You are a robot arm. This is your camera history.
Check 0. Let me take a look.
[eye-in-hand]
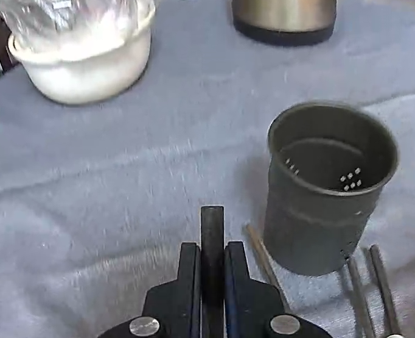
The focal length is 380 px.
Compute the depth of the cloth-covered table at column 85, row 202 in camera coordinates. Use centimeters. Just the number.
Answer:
32.9
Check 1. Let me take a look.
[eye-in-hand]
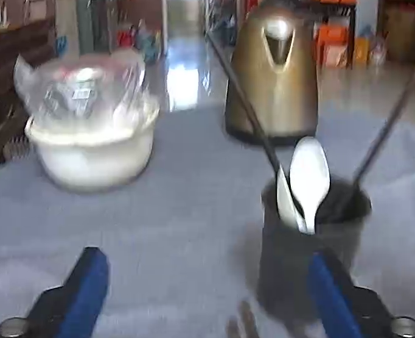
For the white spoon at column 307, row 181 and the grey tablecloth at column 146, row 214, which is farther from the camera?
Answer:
grey tablecloth
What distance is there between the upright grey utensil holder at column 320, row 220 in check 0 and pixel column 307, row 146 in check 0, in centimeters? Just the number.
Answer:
6.4
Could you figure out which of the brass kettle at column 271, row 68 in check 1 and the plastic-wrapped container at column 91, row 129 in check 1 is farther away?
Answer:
brass kettle
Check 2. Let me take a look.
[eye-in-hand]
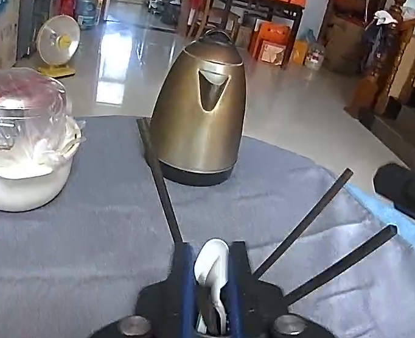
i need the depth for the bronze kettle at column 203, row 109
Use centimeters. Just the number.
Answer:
53.6
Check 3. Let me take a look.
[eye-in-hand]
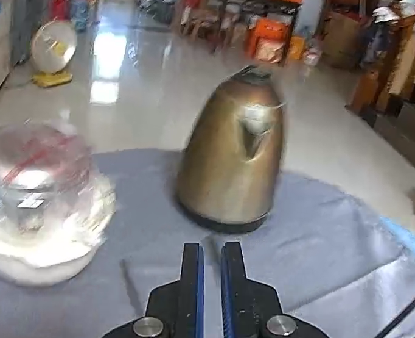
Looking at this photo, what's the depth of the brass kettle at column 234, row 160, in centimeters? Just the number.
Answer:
49.1
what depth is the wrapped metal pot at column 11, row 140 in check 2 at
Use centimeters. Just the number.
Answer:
38.0
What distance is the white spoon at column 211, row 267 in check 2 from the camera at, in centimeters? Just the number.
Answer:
12.6
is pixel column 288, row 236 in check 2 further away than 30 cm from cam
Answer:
yes
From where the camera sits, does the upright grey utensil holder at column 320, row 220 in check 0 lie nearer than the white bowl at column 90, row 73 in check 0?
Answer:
yes
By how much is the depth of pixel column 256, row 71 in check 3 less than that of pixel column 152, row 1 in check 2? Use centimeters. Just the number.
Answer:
400.3
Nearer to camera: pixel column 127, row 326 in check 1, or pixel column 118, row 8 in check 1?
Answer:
pixel column 127, row 326 in check 1
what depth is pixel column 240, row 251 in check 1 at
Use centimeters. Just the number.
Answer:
36.2
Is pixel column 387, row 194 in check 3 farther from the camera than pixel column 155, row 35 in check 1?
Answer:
no
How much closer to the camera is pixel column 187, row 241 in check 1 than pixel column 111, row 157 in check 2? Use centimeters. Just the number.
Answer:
23.1
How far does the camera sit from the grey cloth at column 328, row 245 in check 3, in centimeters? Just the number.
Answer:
56.8
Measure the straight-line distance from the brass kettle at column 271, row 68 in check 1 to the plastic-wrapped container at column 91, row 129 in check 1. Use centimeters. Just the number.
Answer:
27.1
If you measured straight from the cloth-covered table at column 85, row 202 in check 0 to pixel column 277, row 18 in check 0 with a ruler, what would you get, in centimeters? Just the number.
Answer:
35.1
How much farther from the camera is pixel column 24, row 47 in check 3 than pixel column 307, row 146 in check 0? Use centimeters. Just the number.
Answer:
216.2
